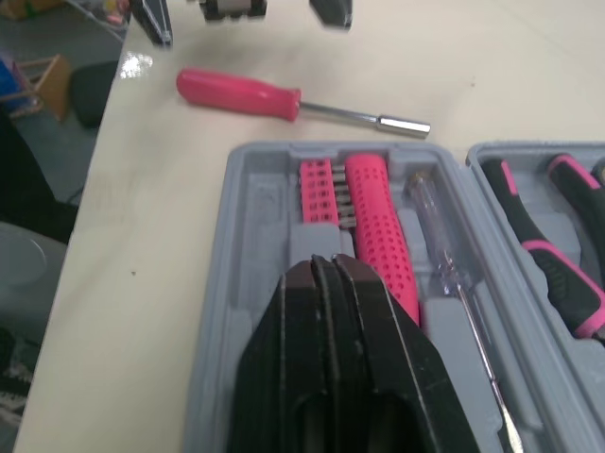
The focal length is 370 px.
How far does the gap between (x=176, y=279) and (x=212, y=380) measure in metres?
0.06

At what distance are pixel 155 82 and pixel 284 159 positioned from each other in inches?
5.83

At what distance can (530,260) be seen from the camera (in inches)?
6.35

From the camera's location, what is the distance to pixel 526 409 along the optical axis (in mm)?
124

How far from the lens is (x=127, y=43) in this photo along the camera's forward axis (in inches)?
12.80

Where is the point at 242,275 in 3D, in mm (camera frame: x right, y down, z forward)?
(-26, 20, 161)

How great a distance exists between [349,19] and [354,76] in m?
0.12

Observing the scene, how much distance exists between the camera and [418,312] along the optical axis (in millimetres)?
147

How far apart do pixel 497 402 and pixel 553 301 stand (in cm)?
5.5

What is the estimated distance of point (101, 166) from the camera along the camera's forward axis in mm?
222

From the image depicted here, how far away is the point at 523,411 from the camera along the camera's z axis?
0.12m

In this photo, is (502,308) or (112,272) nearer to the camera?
(502,308)

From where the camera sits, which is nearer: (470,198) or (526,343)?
(526,343)

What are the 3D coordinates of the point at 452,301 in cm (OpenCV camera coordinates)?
(6.0, 2.9, 14.9)

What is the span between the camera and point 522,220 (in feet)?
0.58

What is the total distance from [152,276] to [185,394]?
5.8cm

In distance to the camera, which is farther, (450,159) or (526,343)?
(450,159)

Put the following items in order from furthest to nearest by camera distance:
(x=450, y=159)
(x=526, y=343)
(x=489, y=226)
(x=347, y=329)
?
(x=450, y=159)
(x=489, y=226)
(x=526, y=343)
(x=347, y=329)

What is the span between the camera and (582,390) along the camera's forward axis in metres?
0.12

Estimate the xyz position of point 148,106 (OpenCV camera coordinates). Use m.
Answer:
(-0.110, -0.088, 0.264)

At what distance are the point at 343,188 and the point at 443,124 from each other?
0.356ft

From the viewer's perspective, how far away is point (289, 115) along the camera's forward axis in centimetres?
25.1

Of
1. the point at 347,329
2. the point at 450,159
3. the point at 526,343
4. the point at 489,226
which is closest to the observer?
the point at 347,329
